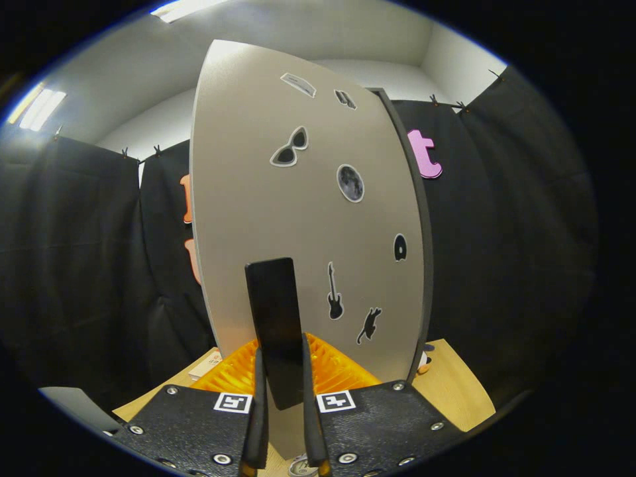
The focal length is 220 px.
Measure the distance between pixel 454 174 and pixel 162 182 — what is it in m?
1.453

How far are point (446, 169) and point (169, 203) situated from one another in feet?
4.392

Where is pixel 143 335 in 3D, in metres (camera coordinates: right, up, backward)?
(-0.802, -0.527, -0.671)

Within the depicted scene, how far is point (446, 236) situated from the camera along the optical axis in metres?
0.790

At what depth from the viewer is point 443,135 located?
31.43 inches

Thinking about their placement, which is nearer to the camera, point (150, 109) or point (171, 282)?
point (171, 282)

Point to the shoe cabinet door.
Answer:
(280, 219)

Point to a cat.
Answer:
(368, 324)

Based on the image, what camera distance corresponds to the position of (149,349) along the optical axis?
66.1 cm

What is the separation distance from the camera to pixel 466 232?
0.775 meters

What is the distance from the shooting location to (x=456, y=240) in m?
0.781

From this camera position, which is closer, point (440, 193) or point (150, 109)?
point (440, 193)

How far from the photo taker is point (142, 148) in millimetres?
1042

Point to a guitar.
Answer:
(335, 300)

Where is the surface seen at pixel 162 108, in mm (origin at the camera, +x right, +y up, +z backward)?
(-1199, 1268, -1113)

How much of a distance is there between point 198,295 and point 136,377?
0.631 metres

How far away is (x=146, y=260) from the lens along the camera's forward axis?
0.841 m

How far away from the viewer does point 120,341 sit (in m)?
0.553

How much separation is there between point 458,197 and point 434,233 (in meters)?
0.226
